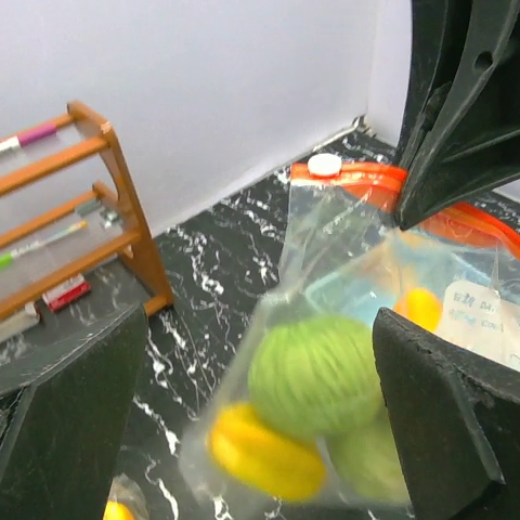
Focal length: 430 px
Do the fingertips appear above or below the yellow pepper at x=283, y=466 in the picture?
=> Above
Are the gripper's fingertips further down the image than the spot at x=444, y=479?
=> No
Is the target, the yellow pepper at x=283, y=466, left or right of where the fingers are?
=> Right
